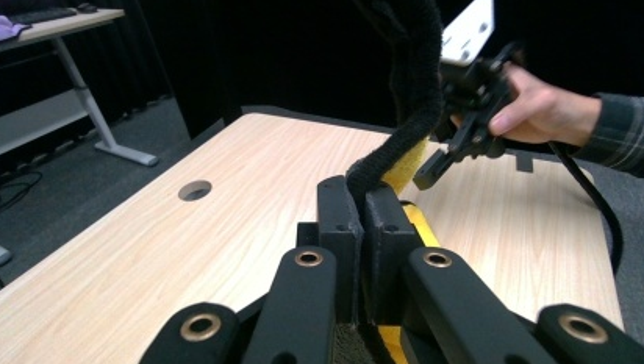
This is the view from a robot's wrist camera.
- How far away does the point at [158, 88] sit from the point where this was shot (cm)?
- 252.9 centimetres
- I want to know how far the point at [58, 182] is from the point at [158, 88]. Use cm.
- 102.0 centimetres
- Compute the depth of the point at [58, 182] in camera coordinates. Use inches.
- 71.5 inches
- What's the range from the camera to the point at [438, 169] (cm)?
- 31.3 centimetres
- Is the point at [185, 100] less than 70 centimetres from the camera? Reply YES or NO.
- NO
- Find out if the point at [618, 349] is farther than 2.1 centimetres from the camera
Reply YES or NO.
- YES
